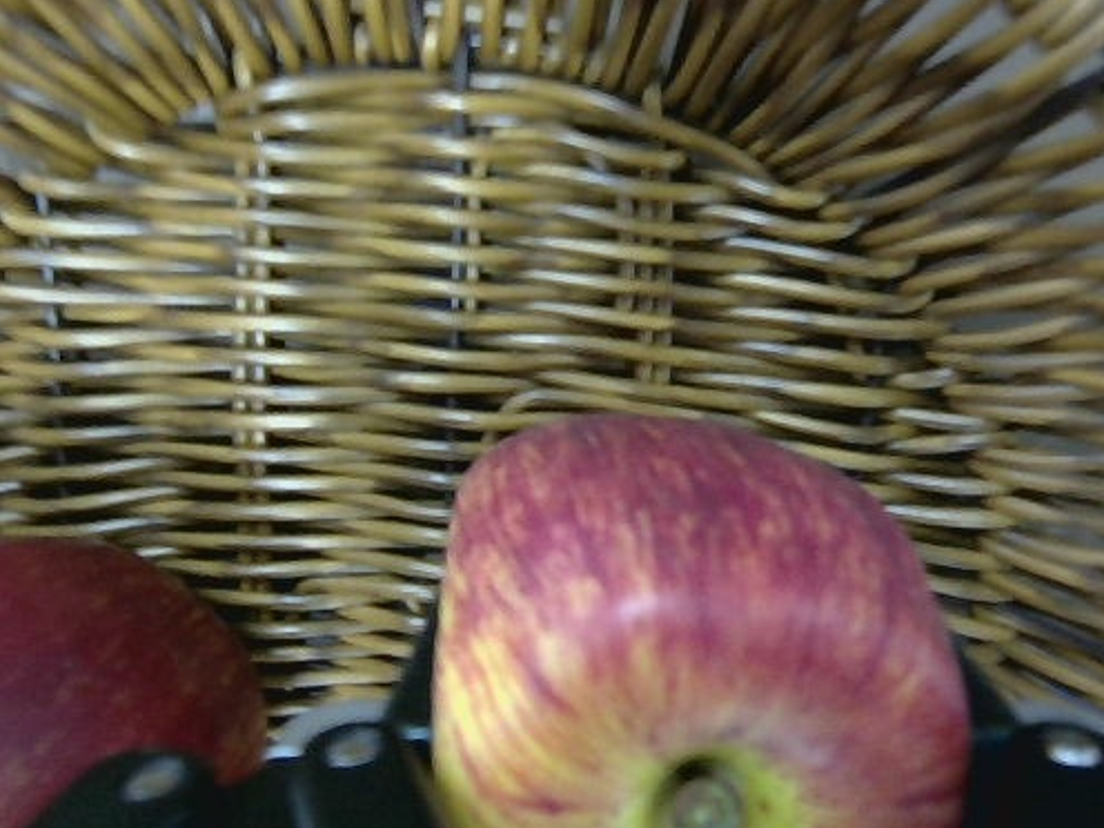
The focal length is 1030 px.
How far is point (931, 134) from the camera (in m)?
0.136
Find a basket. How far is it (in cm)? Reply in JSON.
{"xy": [334, 130], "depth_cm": 15.2}
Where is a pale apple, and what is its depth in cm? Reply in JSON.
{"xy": [695, 642], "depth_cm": 10.2}
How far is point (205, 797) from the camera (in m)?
0.108
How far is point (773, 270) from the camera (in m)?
0.159
